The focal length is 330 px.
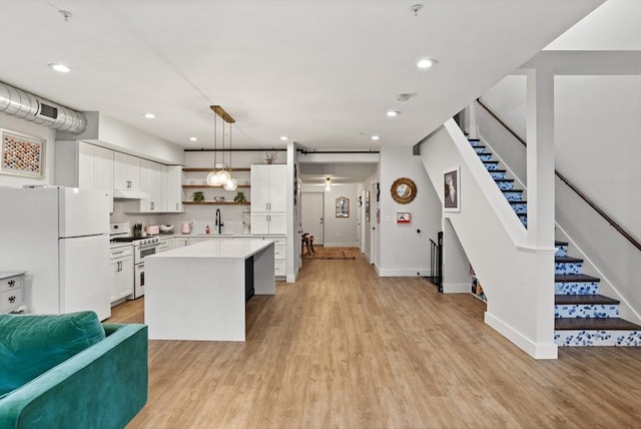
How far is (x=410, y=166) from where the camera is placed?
21.9ft

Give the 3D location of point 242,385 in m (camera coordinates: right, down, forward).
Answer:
(-0.59, 1.30, 2.53)

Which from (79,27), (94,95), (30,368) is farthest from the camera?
(94,95)

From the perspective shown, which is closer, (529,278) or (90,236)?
(529,278)

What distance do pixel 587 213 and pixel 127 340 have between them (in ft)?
15.7

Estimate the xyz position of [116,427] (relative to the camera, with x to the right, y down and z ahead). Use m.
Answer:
(-0.98, 1.02, 1.59)

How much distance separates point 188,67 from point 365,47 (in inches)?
61.6

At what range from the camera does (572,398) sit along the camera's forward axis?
2.34m

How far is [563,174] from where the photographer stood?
4.34 metres

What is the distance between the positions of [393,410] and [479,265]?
2.54 meters

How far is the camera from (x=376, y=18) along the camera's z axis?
7.20ft

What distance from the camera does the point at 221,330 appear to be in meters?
3.47

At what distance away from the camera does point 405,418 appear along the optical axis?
2119 millimetres

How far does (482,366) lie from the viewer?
2838mm

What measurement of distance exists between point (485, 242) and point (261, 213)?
399 cm

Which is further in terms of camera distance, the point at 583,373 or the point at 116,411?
the point at 583,373

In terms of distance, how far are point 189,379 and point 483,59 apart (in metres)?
3.57

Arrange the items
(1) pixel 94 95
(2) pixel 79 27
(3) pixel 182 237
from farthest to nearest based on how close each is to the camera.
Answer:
(3) pixel 182 237 → (1) pixel 94 95 → (2) pixel 79 27

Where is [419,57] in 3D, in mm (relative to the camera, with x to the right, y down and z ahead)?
(821, -1305, 2760)

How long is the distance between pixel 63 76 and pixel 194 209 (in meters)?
3.94

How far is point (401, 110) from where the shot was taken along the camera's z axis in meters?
4.24

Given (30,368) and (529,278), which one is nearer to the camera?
(30,368)

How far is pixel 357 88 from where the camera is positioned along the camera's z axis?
348 cm
